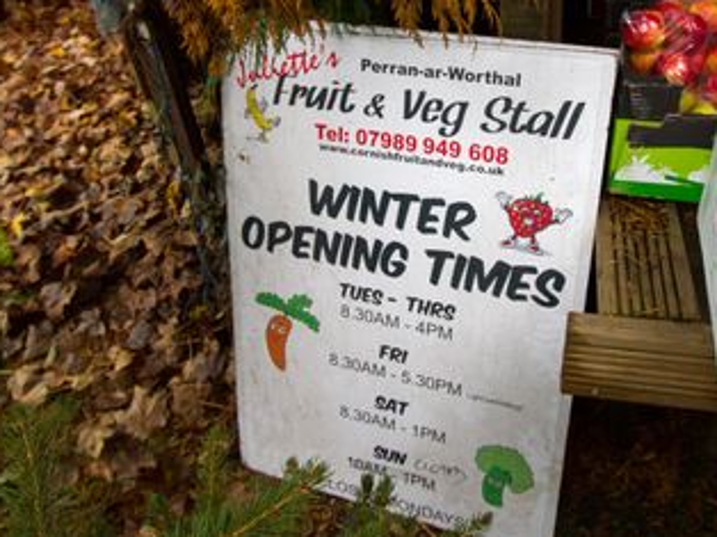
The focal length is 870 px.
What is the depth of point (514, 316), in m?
1.16
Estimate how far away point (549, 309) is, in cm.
113.4
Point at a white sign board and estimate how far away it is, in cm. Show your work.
Location: (412, 263)
Opposite edges: (403, 35), (425, 519)
Size in pixels = √((425 - 403)² + (519 - 35)²) = 484 px
Physical size ≈ 67.7 cm
Depth = focal length × physical size / size in pixels = 870 × 67.7 / 484 = 121.7 cm
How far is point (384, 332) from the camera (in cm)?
124.4
